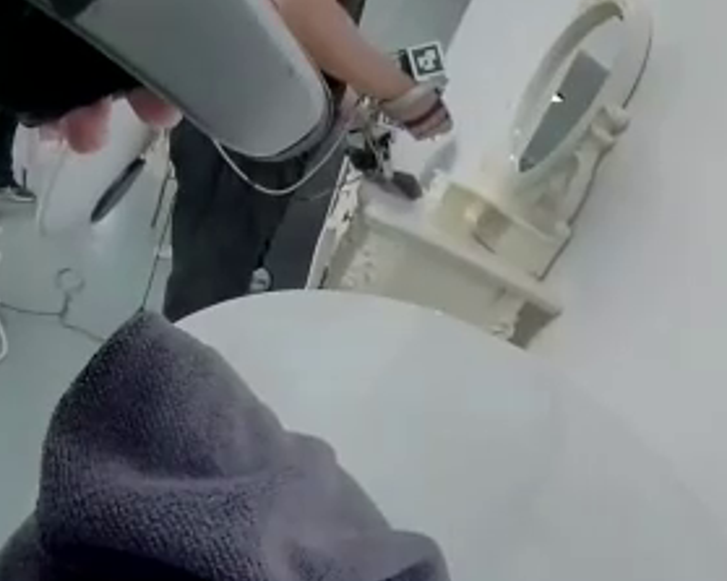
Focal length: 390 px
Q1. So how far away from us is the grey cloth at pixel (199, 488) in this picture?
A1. 7.9 centimeters.

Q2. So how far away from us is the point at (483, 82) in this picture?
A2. 183.8 centimeters.

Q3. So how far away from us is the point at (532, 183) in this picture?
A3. 102.9 centimeters.

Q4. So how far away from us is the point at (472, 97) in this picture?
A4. 191.1 centimeters.

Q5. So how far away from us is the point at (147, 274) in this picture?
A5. 164.0 centimeters.

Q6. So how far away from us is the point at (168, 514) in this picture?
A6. 6.9 centimeters.

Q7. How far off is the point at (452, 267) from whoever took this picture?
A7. Somewhere near 79.1 centimeters.

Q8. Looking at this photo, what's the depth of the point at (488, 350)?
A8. Close to 37.5 centimeters.

